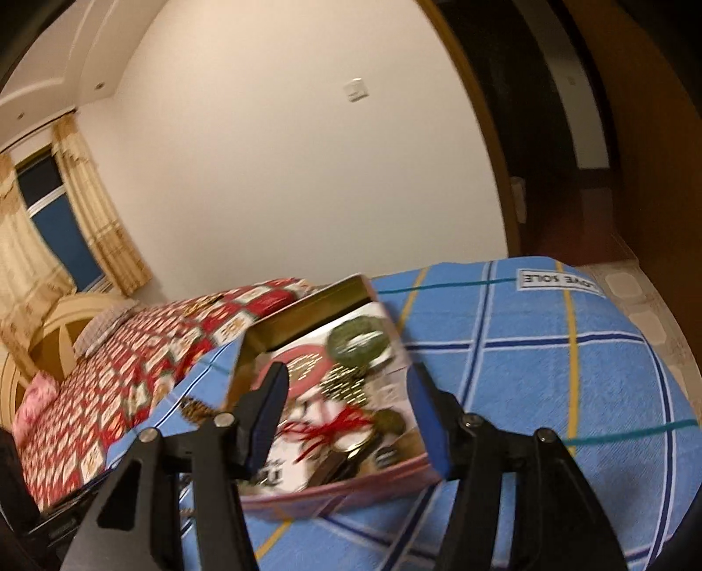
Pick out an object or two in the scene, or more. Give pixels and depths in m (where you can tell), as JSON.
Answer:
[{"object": "green bangle", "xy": [360, 341]}, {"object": "red tassel", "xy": [338, 426], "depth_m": 0.172}, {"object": "pink bangle", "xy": [307, 365]}]

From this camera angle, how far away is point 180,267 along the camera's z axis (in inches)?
87.12

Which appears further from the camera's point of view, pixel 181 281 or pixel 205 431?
pixel 181 281

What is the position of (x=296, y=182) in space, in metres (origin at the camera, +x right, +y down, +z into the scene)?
(-0.241, -0.612, 1.298)

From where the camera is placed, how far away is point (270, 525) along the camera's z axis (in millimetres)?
135

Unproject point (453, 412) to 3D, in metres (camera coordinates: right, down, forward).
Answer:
(0.037, 0.037, 0.079)

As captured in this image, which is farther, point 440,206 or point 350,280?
point 440,206

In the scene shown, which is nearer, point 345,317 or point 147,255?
point 345,317

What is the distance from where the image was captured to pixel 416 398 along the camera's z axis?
4.04 inches

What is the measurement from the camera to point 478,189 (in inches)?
38.45

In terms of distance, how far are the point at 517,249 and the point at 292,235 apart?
3.987 feet

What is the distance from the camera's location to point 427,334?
228 mm

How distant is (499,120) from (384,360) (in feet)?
8.55

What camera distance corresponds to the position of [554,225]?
53.89 inches

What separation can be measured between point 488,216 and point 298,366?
3.682 ft

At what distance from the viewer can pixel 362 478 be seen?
110 millimetres

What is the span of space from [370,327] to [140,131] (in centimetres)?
251.4

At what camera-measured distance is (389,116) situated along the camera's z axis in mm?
929
